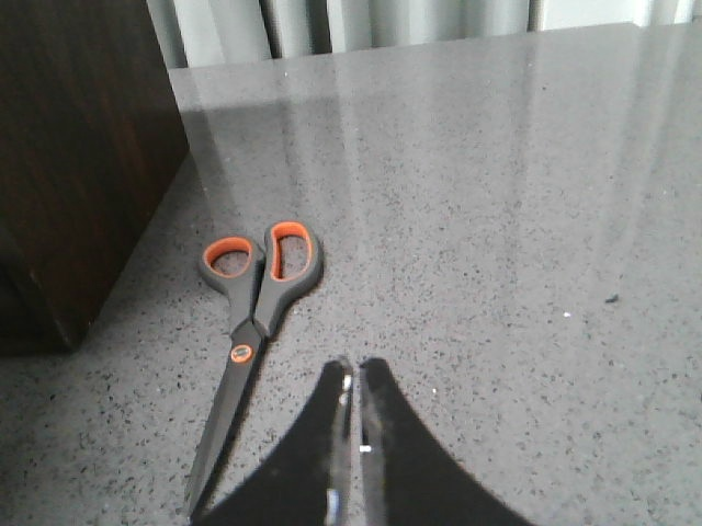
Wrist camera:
Am I to the right of the scissors at pixel (259, 293), meaning I should slide left?
Yep.
How far back from the lens is the scissors at pixel (259, 293)?
~0.313 metres.
